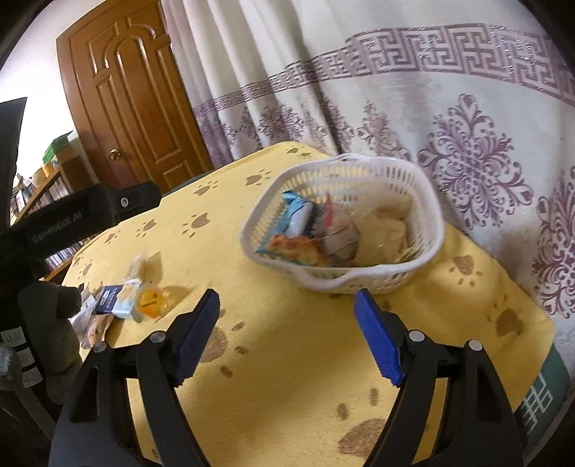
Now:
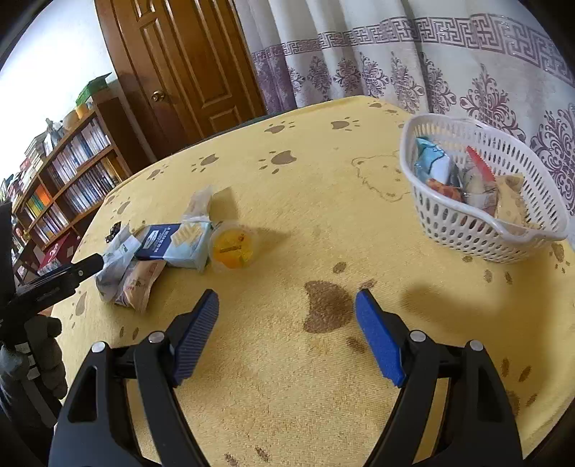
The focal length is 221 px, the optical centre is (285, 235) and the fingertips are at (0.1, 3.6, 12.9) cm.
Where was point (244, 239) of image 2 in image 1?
[157, 296]
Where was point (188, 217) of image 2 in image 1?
[127, 279]
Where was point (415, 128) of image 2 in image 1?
[289, 182]
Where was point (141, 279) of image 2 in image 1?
[98, 328]
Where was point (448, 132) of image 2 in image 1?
[325, 175]
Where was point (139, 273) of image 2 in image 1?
[97, 324]
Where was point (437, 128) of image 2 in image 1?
[314, 174]
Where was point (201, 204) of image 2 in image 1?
[135, 269]
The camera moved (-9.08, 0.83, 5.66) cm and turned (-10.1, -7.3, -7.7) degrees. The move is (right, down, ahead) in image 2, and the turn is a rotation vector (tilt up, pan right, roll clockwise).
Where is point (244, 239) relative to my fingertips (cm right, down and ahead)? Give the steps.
Same point in image 1: (157, 296)
Lens distortion: too large to triangulate
Depth by eye ~ 19.0 cm
Right of the camera = (x - centre x) * depth / focal length = (244 - 285) * 19.0 / 221 = -3.5 cm
Down from the camera = (y - centre y) * depth / focal length = (239 - 235) * 19.0 / 221 = 0.3 cm
From the fingertips = (right, down, depth) - fingertips = (-3.5, 0.3, 19.0) - (0.1, 3.6, 12.9) = (-3.6, -3.3, 6.1) cm
Between the fingers? no
